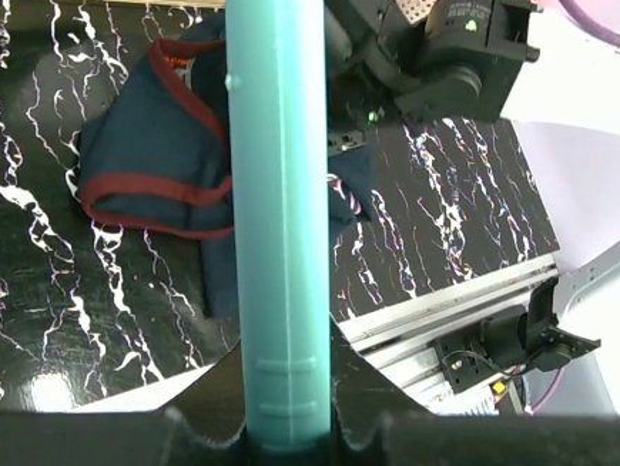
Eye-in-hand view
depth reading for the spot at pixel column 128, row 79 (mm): 512
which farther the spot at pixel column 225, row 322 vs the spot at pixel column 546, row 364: spot at pixel column 546, row 364
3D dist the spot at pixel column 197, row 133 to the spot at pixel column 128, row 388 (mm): 232
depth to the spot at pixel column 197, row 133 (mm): 512
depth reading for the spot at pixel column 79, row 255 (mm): 455
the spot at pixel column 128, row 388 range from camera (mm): 443
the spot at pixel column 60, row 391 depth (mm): 413
